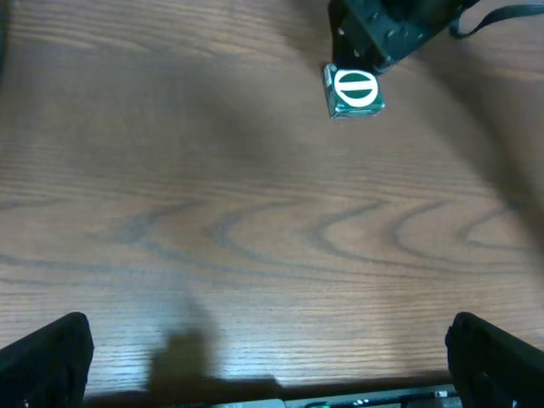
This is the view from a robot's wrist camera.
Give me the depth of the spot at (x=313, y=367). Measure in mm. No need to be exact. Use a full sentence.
The image puts the spot at (x=313, y=367) at a depth of 396 mm.
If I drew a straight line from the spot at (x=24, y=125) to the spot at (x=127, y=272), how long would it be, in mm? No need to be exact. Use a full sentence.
The 3D distance between the spot at (x=24, y=125) and the spot at (x=127, y=272) comes to 191 mm.
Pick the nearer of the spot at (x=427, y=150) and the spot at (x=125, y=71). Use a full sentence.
Of the spot at (x=427, y=150) and the spot at (x=125, y=71), the one in front from the camera's view is the spot at (x=125, y=71).
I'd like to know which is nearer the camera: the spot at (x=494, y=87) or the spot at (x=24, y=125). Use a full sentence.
Of the spot at (x=494, y=87) and the spot at (x=24, y=125), nearest the camera position is the spot at (x=24, y=125).
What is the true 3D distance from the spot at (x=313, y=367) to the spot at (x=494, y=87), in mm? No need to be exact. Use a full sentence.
The direct distance between the spot at (x=313, y=367) and the spot at (x=494, y=87) works out to 456 mm.
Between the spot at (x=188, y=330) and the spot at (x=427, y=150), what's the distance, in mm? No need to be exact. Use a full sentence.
The vector from the spot at (x=188, y=330) to the spot at (x=427, y=150) has a length of 366 mm.
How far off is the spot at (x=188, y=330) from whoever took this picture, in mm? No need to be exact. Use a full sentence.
Relative to the camera, the spot at (x=188, y=330) sits at a depth of 377 mm.
